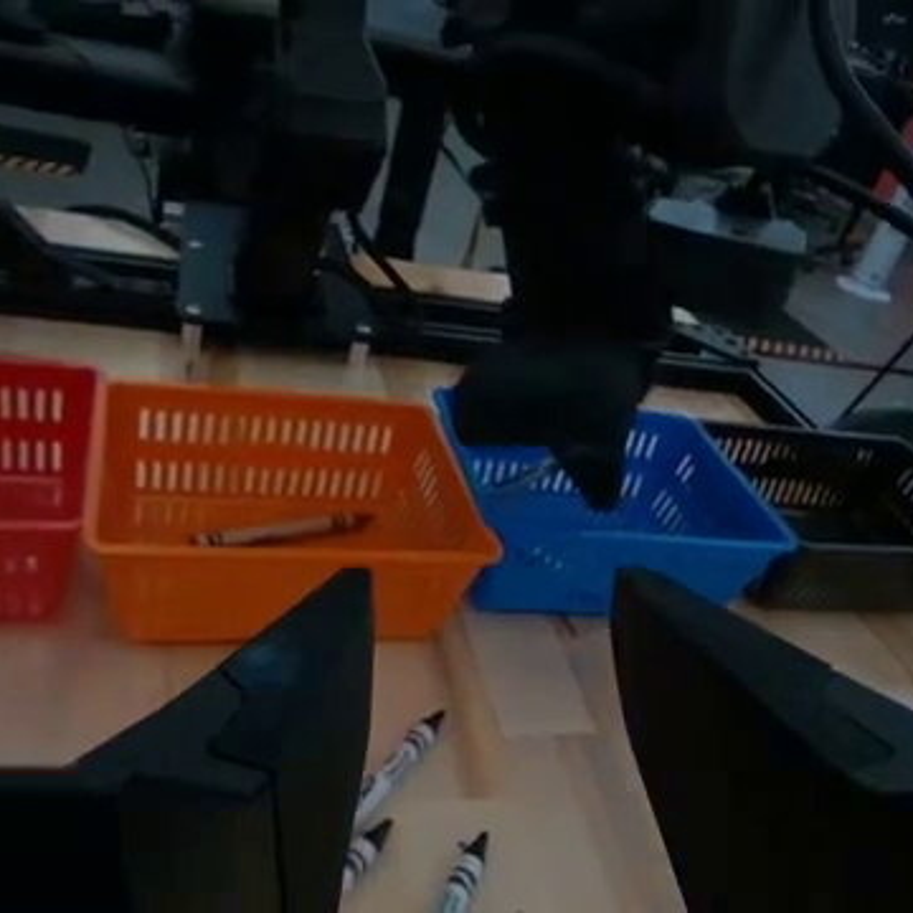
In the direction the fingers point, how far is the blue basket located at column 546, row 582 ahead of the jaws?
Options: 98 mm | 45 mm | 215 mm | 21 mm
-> 215 mm
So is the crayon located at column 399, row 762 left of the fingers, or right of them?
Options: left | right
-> left
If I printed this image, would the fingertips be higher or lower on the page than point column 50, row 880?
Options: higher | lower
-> higher
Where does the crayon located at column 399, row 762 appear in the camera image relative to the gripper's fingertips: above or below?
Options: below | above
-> below
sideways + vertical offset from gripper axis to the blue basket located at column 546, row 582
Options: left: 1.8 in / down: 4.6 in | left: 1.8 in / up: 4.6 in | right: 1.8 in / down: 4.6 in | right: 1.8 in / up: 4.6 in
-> right: 1.8 in / down: 4.6 in
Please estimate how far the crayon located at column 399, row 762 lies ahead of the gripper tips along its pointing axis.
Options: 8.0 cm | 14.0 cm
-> 14.0 cm
